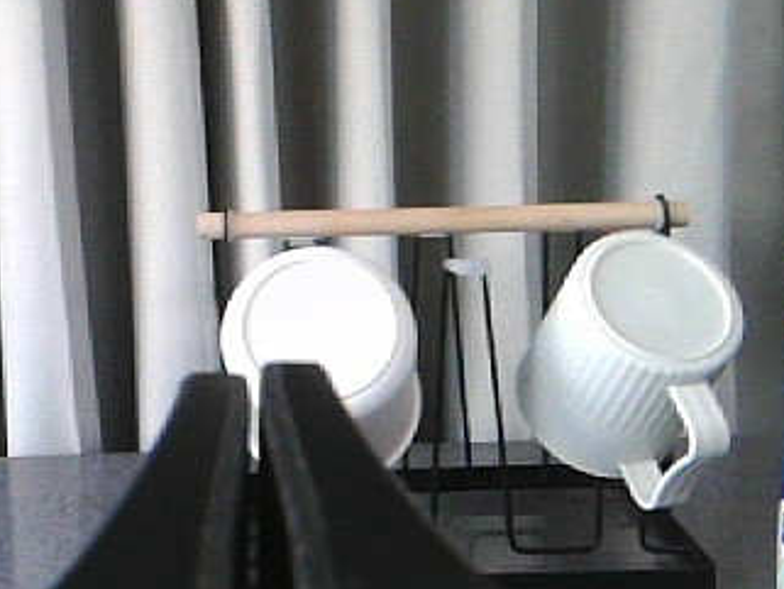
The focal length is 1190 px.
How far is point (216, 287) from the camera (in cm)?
73.7
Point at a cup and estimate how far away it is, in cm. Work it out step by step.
Location: (641, 331)
Endpoints: (586, 470), (704, 262)
Size in the image = √((704 − 586)² + (470 − 262)²) = 239 px
True size ≈ 11.2 cm
Depth = focal length × true size / size in the image = 1190 × 11.2 / 239 = 55.8 cm
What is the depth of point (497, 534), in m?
0.623
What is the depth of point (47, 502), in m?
0.694
